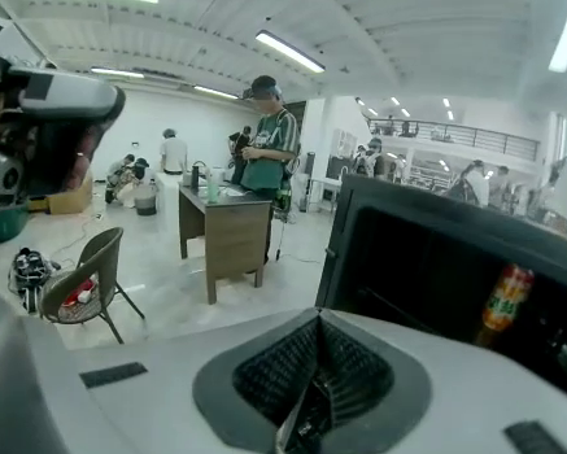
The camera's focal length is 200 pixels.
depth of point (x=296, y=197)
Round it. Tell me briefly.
It's 4.0 m away.

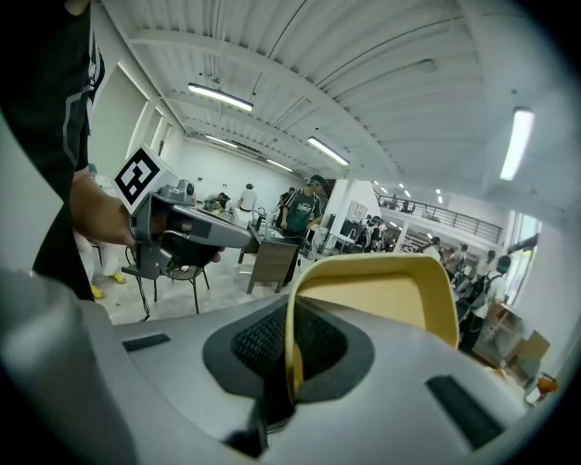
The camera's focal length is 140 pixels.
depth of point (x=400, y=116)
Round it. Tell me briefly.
It's 1.2 m away.

